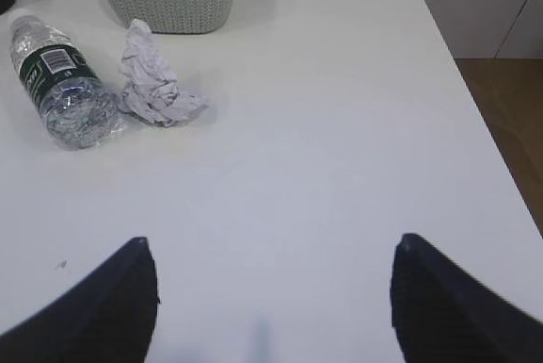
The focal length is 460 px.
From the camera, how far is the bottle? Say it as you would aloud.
fifteen inches
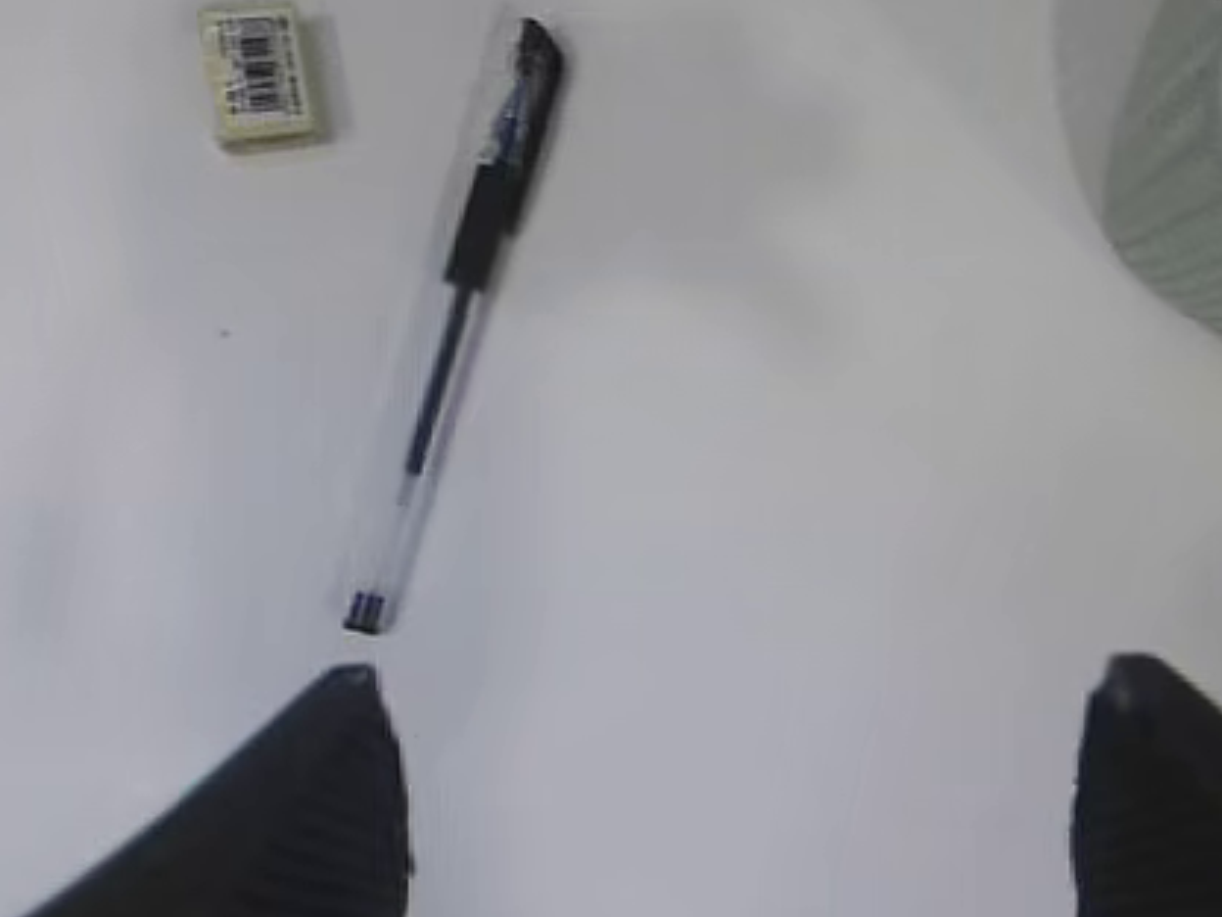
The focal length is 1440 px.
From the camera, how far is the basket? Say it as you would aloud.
twelve inches
